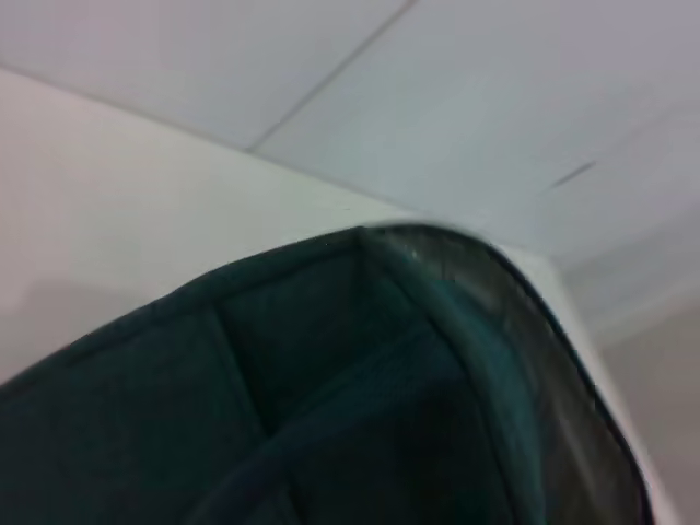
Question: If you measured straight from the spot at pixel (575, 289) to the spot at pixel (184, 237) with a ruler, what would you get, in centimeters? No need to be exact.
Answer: 89cm

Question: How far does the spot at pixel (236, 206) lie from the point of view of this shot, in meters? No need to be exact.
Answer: 0.48m

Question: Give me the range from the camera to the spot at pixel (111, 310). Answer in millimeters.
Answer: 354mm

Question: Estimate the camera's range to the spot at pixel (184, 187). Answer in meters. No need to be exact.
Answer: 0.45m

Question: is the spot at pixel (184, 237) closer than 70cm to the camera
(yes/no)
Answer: yes

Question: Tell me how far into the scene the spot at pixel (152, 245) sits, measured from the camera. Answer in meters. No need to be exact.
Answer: 0.40m

